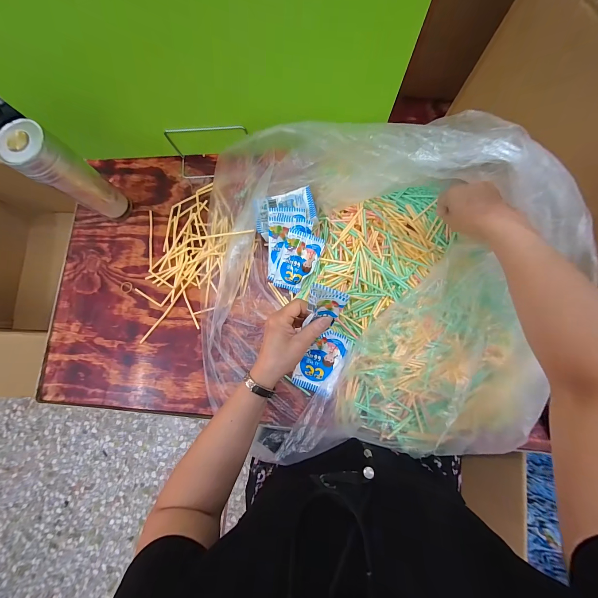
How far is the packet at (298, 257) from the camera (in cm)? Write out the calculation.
Edge pixels: (309, 233), (288, 291)
Actual size: about 10.6 cm
Size in the image = sqrt((309 - 288)^2 + (291 - 233)^2) = 62 px
Focal length: about 270 px
Distance = focal length * actual size / size in the image = 270 * 10.6 / 62 = 46.2 cm
